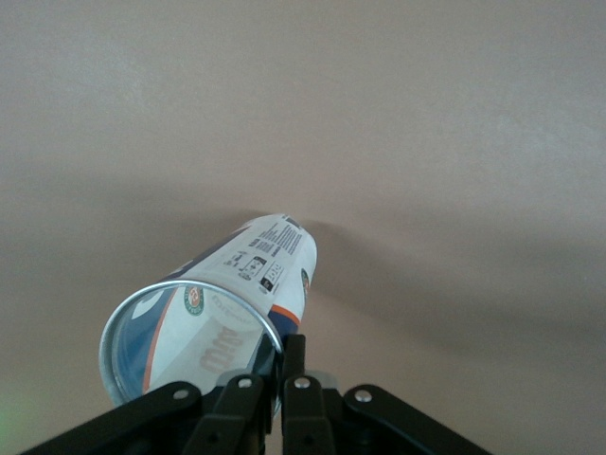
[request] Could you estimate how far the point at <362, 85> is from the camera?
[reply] About 35.3 cm
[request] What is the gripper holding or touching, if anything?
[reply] a clear-walled cylindrical container
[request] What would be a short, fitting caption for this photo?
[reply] Robot gripper with a printed cup
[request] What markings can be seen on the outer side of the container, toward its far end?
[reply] It has small dark printed text and little icons on a white background.
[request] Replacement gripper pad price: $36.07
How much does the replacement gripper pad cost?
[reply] The replacement gripper pad costs $36.07.
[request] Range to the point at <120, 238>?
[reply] About 39.9 cm
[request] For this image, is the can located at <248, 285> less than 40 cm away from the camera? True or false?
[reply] True
